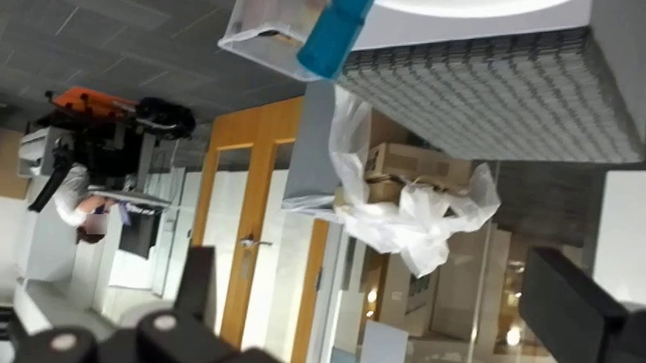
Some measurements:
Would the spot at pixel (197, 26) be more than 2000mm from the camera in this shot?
Yep.
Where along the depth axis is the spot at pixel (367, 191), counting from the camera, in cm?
217.8cm.
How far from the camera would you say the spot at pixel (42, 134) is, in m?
5.699m.
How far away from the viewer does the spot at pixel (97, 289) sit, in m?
6.971m.
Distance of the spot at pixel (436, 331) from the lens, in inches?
178.5in.
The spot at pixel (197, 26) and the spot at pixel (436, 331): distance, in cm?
303.4cm.
